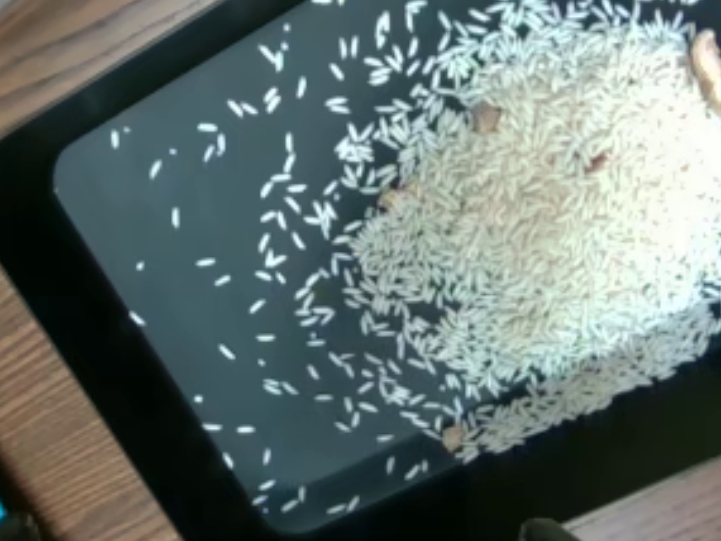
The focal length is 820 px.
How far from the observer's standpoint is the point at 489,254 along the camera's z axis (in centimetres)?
27.9

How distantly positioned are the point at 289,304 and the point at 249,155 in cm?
5.3

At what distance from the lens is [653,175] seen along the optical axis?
0.896 ft

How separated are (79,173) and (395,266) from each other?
111mm

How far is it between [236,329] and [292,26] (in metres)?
0.104

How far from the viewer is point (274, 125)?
10.50 inches

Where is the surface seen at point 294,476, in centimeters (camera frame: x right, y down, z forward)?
(-2.5, 7.6, 30.2)

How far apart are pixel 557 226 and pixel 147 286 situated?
0.458 ft

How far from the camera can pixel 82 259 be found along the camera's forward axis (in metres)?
0.276

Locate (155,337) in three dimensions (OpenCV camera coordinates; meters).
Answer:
(-0.073, 0.024, 0.286)

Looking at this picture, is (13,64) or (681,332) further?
(681,332)

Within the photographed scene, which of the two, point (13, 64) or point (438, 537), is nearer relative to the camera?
point (13, 64)

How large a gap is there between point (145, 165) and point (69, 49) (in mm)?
46

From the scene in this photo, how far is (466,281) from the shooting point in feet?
0.924

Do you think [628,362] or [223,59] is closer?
[223,59]

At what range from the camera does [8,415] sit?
298 mm

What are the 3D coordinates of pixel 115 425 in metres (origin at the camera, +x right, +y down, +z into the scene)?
(-0.080, 0.051, 0.262)

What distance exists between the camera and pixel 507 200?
274 mm

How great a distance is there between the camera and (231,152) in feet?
0.882

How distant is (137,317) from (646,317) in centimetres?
17.4

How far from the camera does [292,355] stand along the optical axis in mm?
289
